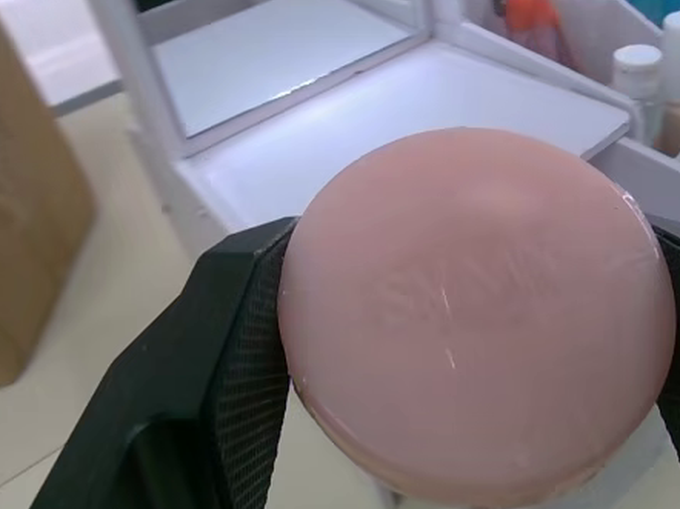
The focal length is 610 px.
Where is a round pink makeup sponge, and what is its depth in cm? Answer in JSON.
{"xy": [477, 302], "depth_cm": 7.4}
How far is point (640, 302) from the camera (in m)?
0.07
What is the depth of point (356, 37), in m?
0.31
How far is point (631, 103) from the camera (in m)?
0.25
